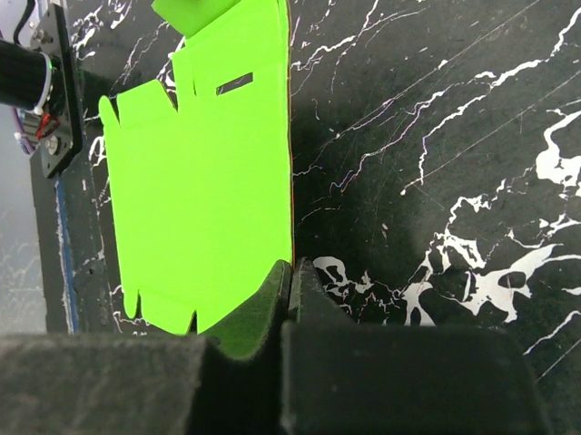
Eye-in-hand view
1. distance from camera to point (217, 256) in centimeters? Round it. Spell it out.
Twenty-one centimetres.
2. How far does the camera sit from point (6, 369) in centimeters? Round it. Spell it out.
Three centimetres.
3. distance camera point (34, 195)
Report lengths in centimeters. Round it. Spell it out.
Forty-five centimetres.
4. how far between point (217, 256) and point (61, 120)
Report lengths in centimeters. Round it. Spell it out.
Thirty-one centimetres.
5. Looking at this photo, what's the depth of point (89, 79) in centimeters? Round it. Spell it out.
Thirty-nine centimetres.
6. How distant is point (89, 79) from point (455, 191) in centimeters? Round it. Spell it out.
Thirty-seven centimetres.
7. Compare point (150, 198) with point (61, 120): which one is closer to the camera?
Point (150, 198).
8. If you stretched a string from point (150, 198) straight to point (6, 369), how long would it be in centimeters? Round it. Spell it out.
Twenty-three centimetres.
